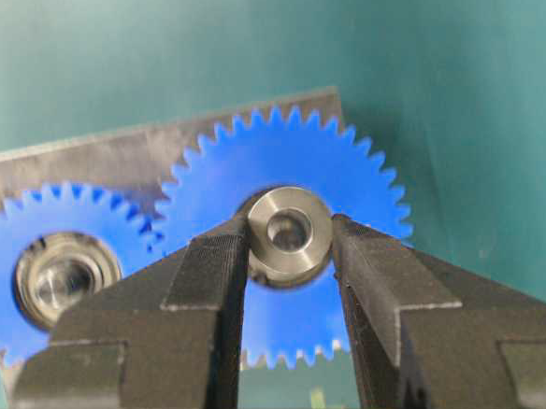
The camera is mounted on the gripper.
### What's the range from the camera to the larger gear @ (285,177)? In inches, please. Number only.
7.6

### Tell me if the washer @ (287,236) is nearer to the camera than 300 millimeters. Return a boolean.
True

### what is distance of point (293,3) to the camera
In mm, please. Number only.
255

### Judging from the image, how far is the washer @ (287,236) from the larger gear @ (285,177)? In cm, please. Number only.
4.2

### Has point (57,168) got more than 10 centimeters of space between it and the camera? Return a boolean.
True

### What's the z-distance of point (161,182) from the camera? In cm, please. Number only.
22.8

